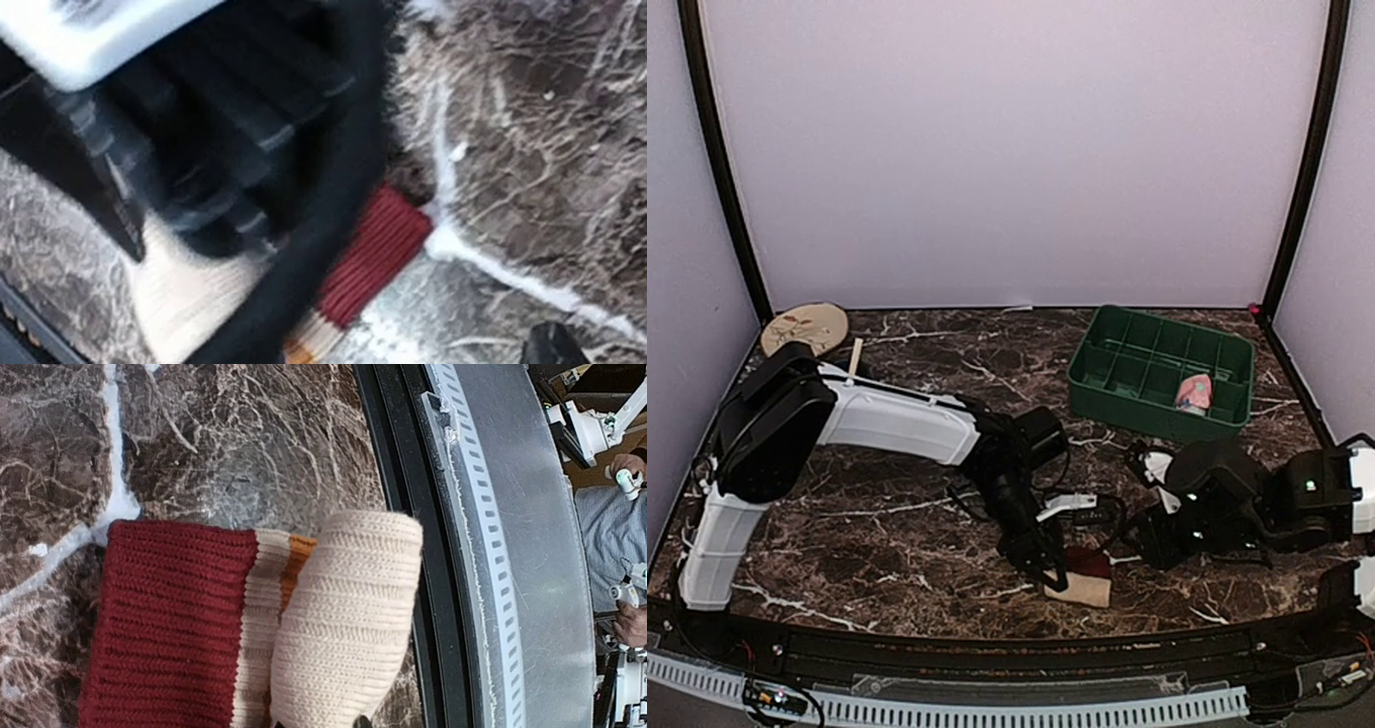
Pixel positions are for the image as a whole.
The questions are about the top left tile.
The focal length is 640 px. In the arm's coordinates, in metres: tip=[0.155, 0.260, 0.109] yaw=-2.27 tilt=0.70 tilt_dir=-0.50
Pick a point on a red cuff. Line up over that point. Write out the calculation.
Red cuff: pixel (373, 250)
Spot straight below the gripper: (469, 248)
Offset right in the image: about -0.025 m
Offset up in the image: about 0.000 m
Image right, in the arm's axes = (cos(yaw), sin(yaw)) = (cos(-2.27), sin(-2.27)) = (-0.644, -0.765)
Image up, in the arm's axes = (-sin(yaw), cos(yaw)) = (0.765, -0.644)
Move = offset right * image right + offset up * image up = -0.025 * (-0.644, -0.765) + 0.000 * (0.765, -0.644) = (0.016, 0.019) m
New position = tip + move = (0.155, 0.260) + (0.016, 0.019) = (0.171, 0.279) m
Length of the move = sqrt(0.016^2 + 0.019^2) = 0.025 m
Lined up to begin with (within 0.02 m)? 0.025 >= 0.02, so no
